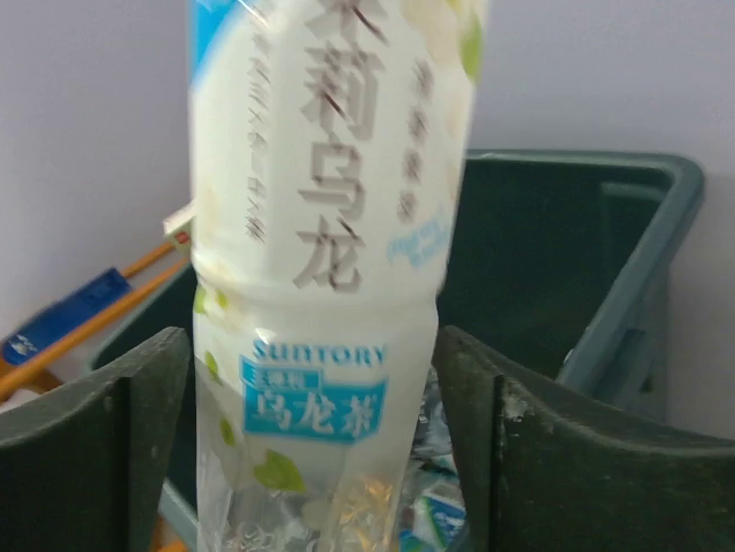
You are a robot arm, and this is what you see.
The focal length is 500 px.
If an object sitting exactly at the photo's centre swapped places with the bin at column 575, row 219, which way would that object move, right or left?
right
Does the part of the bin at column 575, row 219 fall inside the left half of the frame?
no
